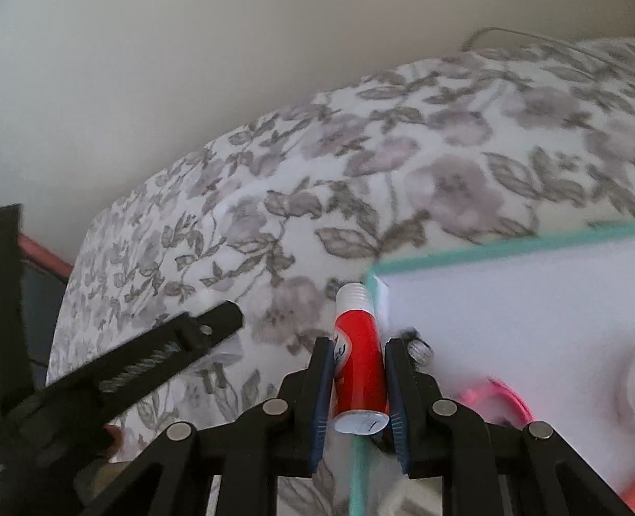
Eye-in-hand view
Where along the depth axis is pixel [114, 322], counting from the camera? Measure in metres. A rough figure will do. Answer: 0.42
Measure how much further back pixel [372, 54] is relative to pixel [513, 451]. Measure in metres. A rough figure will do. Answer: 0.29
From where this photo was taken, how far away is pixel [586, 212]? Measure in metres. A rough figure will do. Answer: 0.16
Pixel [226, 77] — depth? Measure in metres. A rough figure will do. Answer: 0.41
